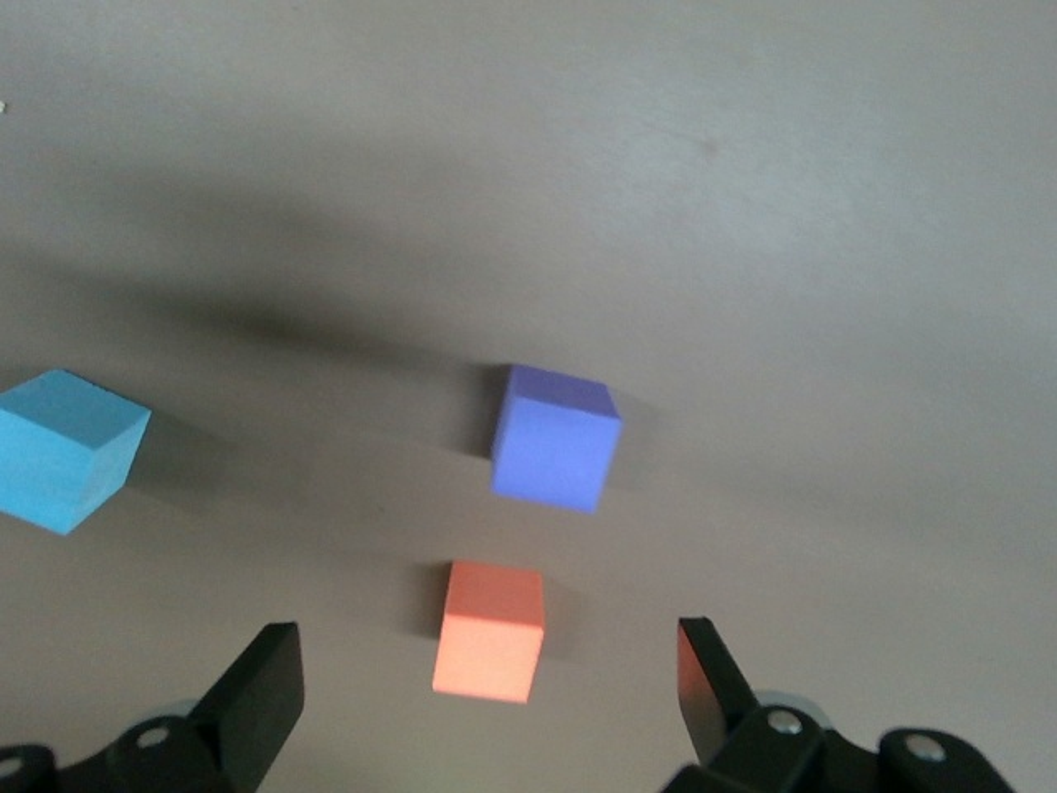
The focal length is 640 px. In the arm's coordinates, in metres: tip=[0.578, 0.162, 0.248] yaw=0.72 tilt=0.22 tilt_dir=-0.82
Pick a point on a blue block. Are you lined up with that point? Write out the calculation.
Blue block: pixel (71, 436)
Spot straight below the gripper: (507, 360)
Gap right in the picture ~ -0.242 m
Gap up in the picture ~ -0.024 m
Picture right, in the arm's axes = (cos(yaw), sin(yaw)) = (cos(0.72), sin(0.72)) = (0.752, 0.659)
Picture up, in the arm's axes = (-sin(yaw), cos(yaw)) = (-0.659, 0.752)
Move = gap right * picture right + gap up * picture up = -0.242 * (0.752, 0.659) + (-0.024) * (-0.659, 0.752) = (-0.166, -0.178) m
Target = tip + move = (0.578, 0.162) + (-0.166, -0.178) = (0.412, -0.016) m
Length of the move = sqrt((-0.166)**2 + (-0.178)**2) = 0.243 m
Lined up (within 0.02 m)? 0.243 >= 0.02, so no
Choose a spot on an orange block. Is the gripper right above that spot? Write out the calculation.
Orange block: pixel (492, 607)
Spot straight below the gripper: (507, 360)
Gap right in the picture ~ -0.013 m
Gap up in the picture ~ -0.154 m
Picture right, in the arm's axes = (cos(yaw), sin(yaw)) = (cos(0.72), sin(0.72)) = (0.752, 0.659)
Picture up, in the arm's axes = (-sin(yaw), cos(yaw)) = (-0.659, 0.752)
Move = gap right * picture right + gap up * picture up = -0.013 * (0.752, 0.659) + (-0.154) * (-0.659, 0.752) = (0.092, -0.124) m
Target = tip + move = (0.578, 0.162) + (0.092, -0.124) = (0.670, 0.038) m
Length of the move = sqrt(0.092**2 + (-0.124)**2) = 0.154 m
Lined up (within 0.02 m)? 0.154 >= 0.02, so no
